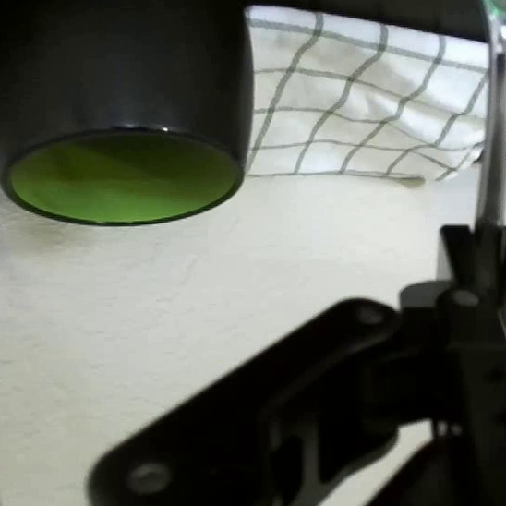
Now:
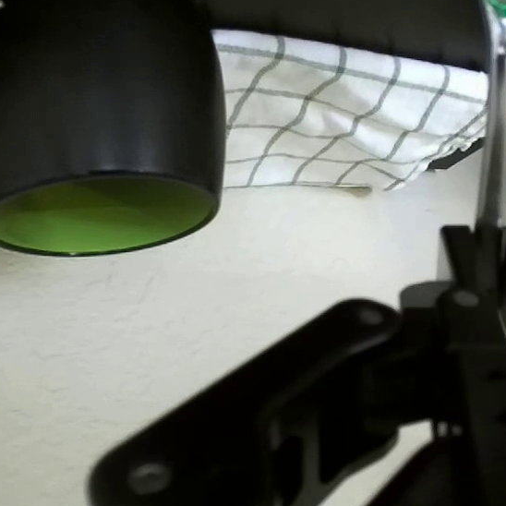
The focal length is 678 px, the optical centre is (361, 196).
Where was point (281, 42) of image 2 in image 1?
[319, 17]
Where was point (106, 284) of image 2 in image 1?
[151, 265]
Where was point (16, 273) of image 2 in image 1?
[63, 251]
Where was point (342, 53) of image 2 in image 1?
[383, 29]
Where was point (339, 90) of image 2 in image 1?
[382, 69]
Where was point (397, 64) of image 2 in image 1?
[442, 41]
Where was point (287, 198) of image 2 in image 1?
[336, 187]
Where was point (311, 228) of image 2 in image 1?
[360, 217]
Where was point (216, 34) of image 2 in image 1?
[252, 10]
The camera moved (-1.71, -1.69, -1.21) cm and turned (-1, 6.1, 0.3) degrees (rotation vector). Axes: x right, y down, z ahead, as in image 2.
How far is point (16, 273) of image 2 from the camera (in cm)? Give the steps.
Same point in image 1: (63, 251)
Lens distortion: small
With the camera's turn undone = (63, 251) rotated by (1, -6.1, -0.3) degrees = (-27, 244)
Parallax in x = -27 - 16 = -43 px
Pixels from centre = -27 - 361 = -388 px
Depth = (focal length * move right - pixels from centre * move ahead) / parallax = (678 * (-1.71) - (-388) * (-1.21)) / (-43) = (-1159.38 - 469.48) / (-43) = -1628.86 / (-43) = 37.9 cm
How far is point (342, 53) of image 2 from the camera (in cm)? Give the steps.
Same point in image 1: (383, 29)
Lens distortion: small
With the camera's turn undone = (383, 29) rotated by (1, -6.1, -0.3) degrees = (310, 16)
Parallax in y = 16 - 53 = -37 px
Pixels from centre = 16 - 196 = -180 px
Depth = (focal length * move down - pixels from centre * move ahead) / parallax = (678 * (-1.69) - (-180) * (-1.21)) / (-37) = (-1145.82 - 217.8) / (-37) = -1363.62 / (-37) = 36.9 cm
